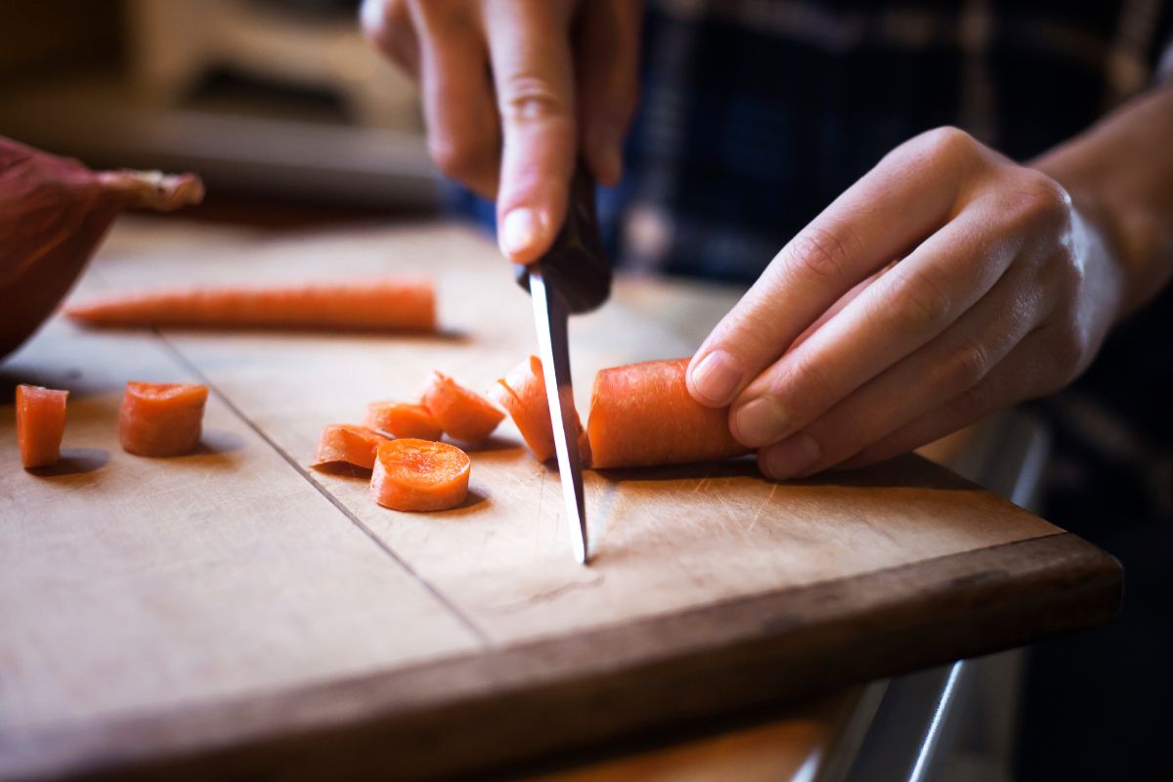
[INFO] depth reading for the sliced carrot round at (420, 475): 43.9 centimetres.
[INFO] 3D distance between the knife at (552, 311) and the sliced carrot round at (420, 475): 7.1 centimetres.
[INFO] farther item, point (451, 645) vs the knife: The knife.
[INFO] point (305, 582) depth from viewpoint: 39.5 centimetres.
